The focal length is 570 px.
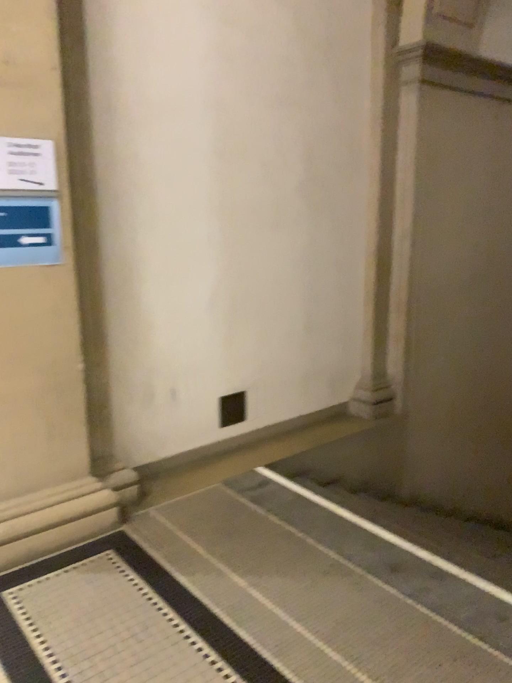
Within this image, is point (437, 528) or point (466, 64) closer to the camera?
point (437, 528)

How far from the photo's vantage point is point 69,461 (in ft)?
8.92

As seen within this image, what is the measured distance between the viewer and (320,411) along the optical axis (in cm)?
423

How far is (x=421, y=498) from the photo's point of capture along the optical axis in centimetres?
477

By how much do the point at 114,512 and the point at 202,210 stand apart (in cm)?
171

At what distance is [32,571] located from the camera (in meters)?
2.49

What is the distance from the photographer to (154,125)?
9.91ft

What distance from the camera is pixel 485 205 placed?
446cm

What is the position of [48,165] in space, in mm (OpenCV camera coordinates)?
(-898, -748, 2457)

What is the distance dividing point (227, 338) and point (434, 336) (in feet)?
6.18

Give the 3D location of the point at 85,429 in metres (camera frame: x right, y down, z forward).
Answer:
(-0.83, 0.44, 2.77)

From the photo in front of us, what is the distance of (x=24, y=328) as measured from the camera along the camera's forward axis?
2473mm

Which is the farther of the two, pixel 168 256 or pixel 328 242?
pixel 328 242

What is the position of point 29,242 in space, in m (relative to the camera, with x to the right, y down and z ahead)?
(-0.97, -0.41, 2.43)

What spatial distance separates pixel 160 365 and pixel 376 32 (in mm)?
2631

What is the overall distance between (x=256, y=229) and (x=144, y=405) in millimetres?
1278

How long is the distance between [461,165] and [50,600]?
391 cm

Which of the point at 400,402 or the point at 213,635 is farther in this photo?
the point at 400,402

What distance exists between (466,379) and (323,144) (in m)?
2.31

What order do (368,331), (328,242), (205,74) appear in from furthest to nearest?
(368,331) > (328,242) > (205,74)

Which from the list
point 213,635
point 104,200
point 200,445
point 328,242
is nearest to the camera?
point 213,635

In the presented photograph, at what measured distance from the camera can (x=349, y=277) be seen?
4184mm

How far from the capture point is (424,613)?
219 centimetres
